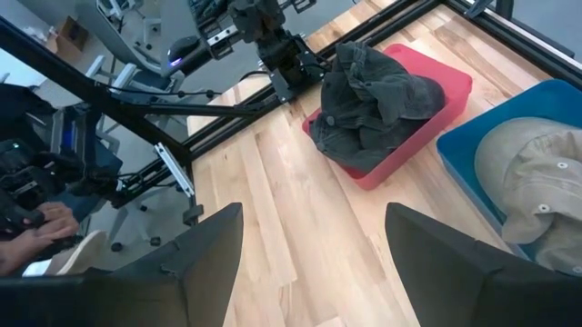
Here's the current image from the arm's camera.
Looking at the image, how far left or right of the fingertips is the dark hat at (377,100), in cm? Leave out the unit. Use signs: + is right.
12
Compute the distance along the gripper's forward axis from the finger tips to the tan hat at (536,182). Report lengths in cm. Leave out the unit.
19
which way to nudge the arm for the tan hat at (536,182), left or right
right
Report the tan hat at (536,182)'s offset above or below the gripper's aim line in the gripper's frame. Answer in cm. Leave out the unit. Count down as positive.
7
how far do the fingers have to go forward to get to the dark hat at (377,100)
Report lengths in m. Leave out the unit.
0.35
